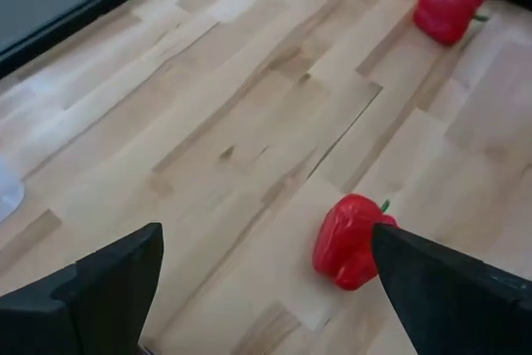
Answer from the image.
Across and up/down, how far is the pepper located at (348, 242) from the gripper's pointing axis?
Right by 76mm and down by 77mm

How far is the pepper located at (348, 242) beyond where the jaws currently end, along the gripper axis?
Around 126mm

